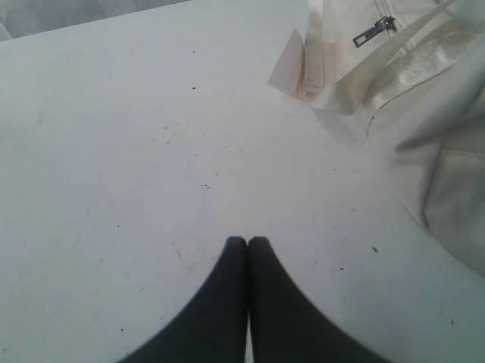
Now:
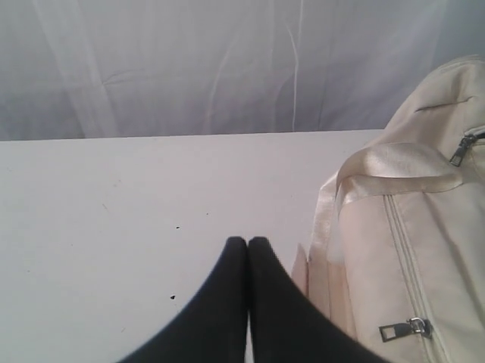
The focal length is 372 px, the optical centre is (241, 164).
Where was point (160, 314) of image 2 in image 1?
[183, 98]
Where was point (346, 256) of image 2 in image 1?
[333, 21]
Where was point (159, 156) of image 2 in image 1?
[173, 15]
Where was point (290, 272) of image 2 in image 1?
[290, 59]
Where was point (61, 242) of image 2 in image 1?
[100, 75]
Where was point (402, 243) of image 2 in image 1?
out of view
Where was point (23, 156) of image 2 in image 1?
[61, 36]
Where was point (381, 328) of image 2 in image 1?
[354, 40]
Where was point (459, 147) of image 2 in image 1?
out of view
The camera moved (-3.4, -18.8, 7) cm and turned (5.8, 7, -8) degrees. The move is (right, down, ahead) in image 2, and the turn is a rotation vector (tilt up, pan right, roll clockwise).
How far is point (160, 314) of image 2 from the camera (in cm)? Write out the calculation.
In image 1: (183, 98)
Lens distortion: small
Without the rotation = (183, 98) rotated by (-5.8, -7, 8) degrees = (144, 124)
Shift in y = 124 - 314 = -190 px
Pixels from centre = 124 - 164 = -40 px
Depth = (focal length * move down - pixels from centre * move ahead) / shift = (372 * (-18.8) - (-40) * 7) / (-190) = (-6993.6 - (-280)) / (-190) = -6713.6 / (-190) = 35.3 cm
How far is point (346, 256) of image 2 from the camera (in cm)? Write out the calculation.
In image 1: (333, 21)
Lens distortion: small
Without the rotation = (333, 21) rotated by (-5.8, -7, 8) degrees = (299, 76)
Shift in y = 76 - 256 = -180 px
Pixels from centre = 76 - 164 = -88 px
Depth = (focal length * move down - pixels from centre * move ahead) / shift = (372 * (-18.8) - (-88) * 7) / (-180) = (-6993.6 - (-616)) / (-180) = -6377.6 / (-180) = 35.4 cm
